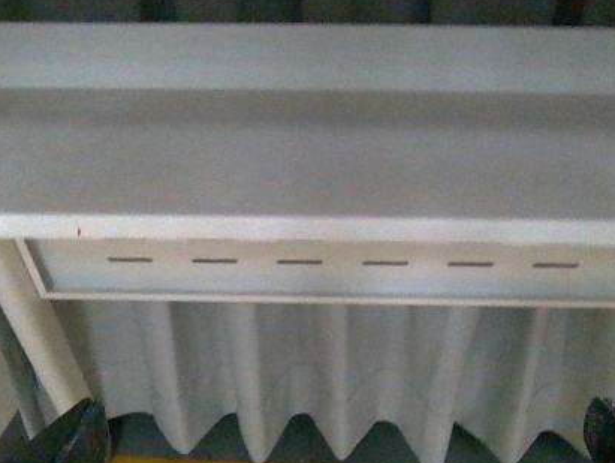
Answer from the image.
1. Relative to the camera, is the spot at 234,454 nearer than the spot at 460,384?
Nope
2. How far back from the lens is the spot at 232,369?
72.0 cm
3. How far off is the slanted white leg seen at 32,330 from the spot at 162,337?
15.5 cm
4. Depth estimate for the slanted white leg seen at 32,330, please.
59.8 cm
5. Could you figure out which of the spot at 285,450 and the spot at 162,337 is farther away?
The spot at 285,450
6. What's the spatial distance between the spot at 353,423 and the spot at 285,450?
14.9 cm
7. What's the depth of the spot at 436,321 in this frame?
74.7 cm
